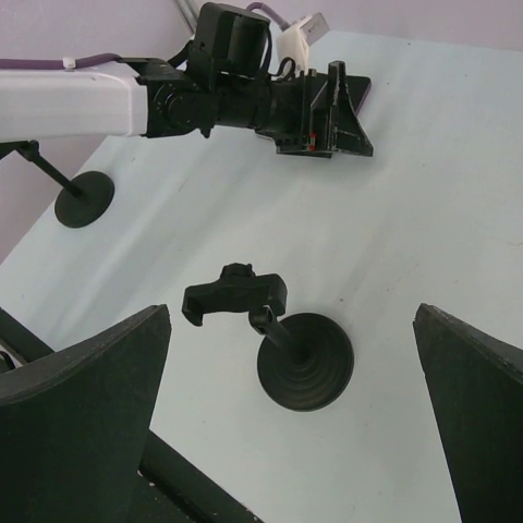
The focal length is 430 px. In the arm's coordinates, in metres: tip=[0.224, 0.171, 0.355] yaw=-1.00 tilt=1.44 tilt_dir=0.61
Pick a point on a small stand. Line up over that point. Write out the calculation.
Small stand: pixel (305, 353)
Going straight down, the gripper lands at: (395, 448)
Offset right in the picture ≈ -0.087 m
Offset up in the picture ≈ 0.102 m
Picture right, in the arm's axes = (cos(yaw), sin(yaw)) = (cos(-1.00), sin(-1.00)) = (0.540, -0.841)
Picture up, in the arm's axes = (-sin(yaw), cos(yaw)) = (0.841, 0.540)
Move = offset right * picture right + offset up * picture up = -0.087 * (0.540, -0.841) + 0.102 * (0.841, 0.540) = (0.039, 0.128) m
Target = tip + move = (0.224, 0.171) + (0.039, 0.128) = (0.263, 0.299) m
Distance to move = sqrt(0.039^2 + 0.128^2) = 0.134 m
Lined up already (within 0.02 m)? 0.134 >= 0.02, so no
